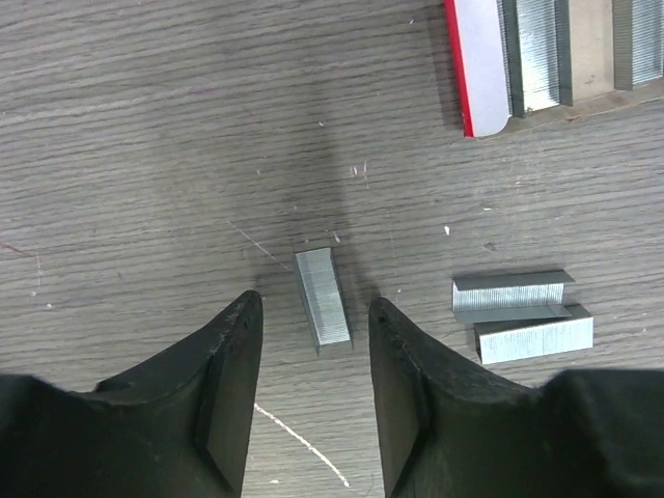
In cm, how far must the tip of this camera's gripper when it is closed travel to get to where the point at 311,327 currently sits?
1.1

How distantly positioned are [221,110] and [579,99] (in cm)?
9.8

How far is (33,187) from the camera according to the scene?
0.138 metres

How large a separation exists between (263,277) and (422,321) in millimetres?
57

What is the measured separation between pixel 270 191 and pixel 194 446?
85mm

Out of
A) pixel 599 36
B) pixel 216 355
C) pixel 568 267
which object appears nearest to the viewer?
pixel 216 355

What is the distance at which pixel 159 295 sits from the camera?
0.152 meters

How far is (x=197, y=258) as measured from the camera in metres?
0.147

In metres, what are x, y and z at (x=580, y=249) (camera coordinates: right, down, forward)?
(0.079, 0.000, 0.144)

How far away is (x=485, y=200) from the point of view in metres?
0.138

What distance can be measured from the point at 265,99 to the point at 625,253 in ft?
0.399

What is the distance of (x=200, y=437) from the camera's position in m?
0.070

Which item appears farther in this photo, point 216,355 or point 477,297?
point 477,297

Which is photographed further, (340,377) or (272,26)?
(340,377)

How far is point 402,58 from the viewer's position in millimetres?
122

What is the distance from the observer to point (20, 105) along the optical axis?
5.04 inches

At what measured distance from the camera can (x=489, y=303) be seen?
148mm

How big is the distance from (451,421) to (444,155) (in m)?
0.094

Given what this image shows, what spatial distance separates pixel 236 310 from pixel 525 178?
0.093 metres

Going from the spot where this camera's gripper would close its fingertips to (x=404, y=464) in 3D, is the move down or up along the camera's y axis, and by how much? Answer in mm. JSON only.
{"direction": "down", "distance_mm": 20}

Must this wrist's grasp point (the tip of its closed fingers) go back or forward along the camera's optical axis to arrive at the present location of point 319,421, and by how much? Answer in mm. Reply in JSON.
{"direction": "forward", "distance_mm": 24}

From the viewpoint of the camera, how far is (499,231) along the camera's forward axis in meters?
0.142

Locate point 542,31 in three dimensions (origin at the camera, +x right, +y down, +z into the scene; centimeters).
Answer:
(5.5, -5.7, 11.8)

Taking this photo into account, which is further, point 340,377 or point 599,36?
point 340,377

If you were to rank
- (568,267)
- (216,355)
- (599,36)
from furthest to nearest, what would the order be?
1. (568,267)
2. (599,36)
3. (216,355)

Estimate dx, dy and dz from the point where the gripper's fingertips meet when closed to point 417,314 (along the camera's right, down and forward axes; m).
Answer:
(0.036, 0.004, 0.005)

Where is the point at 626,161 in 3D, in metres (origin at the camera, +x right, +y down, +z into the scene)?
(0.086, -0.026, 0.133)
